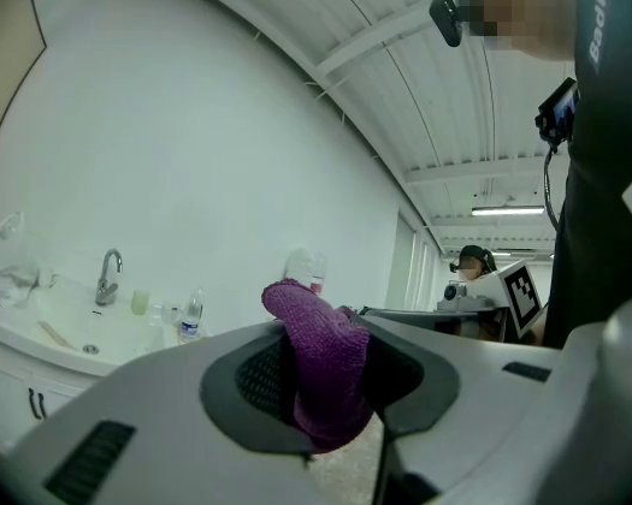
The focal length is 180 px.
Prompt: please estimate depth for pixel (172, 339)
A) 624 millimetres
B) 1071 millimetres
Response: A)

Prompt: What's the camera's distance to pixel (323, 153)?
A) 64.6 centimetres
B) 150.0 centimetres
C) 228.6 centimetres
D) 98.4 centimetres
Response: B)

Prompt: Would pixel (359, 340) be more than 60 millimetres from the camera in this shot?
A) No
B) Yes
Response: B)

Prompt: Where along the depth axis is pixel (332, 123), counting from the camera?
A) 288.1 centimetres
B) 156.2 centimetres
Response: B)

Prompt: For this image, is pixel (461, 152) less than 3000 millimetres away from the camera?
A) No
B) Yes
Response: B)

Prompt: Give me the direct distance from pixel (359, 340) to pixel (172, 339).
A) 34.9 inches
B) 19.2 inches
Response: A)

